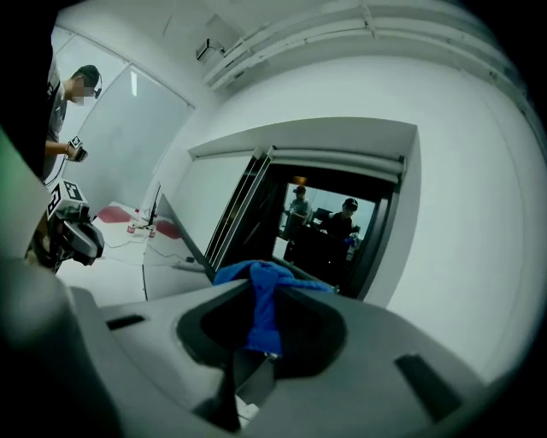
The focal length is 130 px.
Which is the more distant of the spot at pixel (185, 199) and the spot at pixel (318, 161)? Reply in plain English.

The more distant is the spot at pixel (185, 199).

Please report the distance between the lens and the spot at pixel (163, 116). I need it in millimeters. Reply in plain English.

About 1131 millimeters from the camera.

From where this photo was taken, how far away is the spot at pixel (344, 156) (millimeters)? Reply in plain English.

It's roughly 502 millimeters from the lens.

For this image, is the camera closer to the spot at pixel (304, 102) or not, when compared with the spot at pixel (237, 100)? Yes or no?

Yes.

